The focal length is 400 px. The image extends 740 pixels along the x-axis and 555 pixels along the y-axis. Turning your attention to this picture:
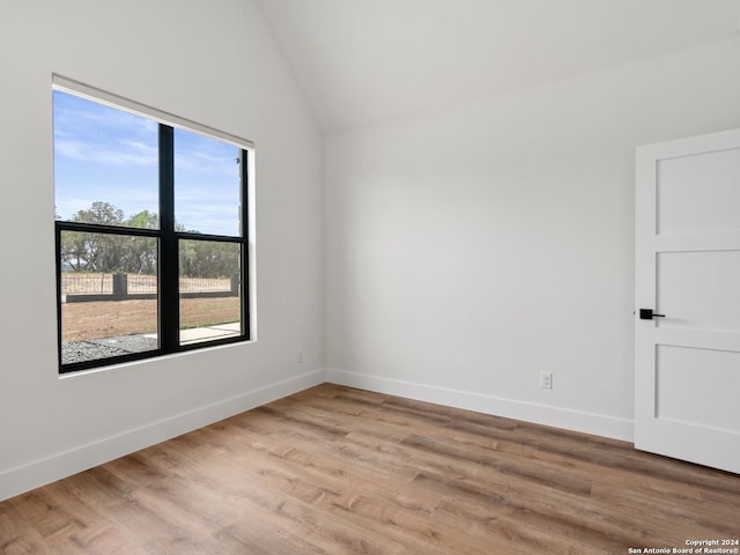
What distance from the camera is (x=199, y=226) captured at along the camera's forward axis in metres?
3.34

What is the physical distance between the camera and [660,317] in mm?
2666

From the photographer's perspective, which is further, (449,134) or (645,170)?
(449,134)

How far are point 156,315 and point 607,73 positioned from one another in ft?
12.6

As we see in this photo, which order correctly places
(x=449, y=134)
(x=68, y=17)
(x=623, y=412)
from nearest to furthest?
(x=68, y=17)
(x=623, y=412)
(x=449, y=134)

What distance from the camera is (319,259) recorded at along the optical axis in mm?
4418

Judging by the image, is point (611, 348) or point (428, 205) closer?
point (611, 348)

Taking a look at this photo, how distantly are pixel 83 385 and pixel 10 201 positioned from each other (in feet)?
3.76

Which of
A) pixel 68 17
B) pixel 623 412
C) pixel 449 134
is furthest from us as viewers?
pixel 449 134

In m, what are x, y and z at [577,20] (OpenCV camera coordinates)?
(1.44, -1.78, 2.77)

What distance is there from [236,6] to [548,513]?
430cm

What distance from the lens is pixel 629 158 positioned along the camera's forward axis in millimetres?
2887

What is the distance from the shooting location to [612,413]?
9.70ft

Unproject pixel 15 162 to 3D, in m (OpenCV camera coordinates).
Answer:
(-1.96, -0.64, 2.21)

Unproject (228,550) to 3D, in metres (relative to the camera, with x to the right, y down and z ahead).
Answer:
(-0.62, 1.20, 1.76)

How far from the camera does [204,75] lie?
3.17 meters

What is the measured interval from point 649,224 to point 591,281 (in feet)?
1.82

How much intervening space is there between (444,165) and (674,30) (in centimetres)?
180

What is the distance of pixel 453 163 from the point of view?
12.0 ft

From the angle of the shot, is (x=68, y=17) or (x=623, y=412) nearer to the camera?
(x=68, y=17)

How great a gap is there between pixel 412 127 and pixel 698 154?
88.8 inches

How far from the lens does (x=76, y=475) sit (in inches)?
94.5

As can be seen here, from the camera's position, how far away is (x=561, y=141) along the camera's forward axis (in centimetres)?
314
